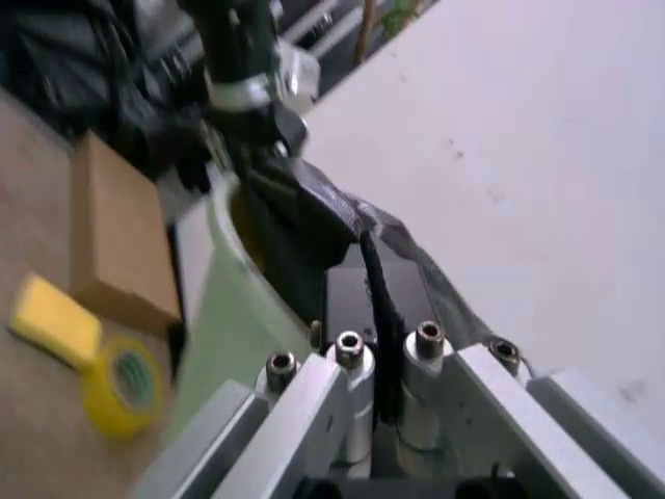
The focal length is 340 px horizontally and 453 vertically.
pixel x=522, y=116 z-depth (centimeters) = 62
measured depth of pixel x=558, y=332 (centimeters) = 47
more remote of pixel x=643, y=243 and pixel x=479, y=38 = pixel x=479, y=38
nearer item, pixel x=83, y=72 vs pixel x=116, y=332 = pixel x=116, y=332
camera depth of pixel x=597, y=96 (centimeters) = 58
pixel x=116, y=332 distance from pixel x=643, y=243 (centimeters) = 87
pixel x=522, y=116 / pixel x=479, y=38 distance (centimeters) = 19
